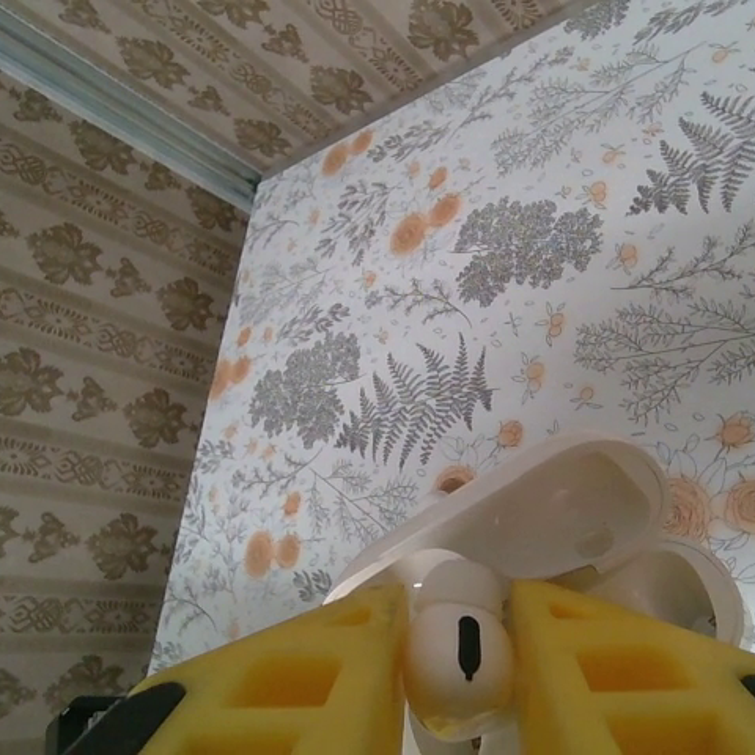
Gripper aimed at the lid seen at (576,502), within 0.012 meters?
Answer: no
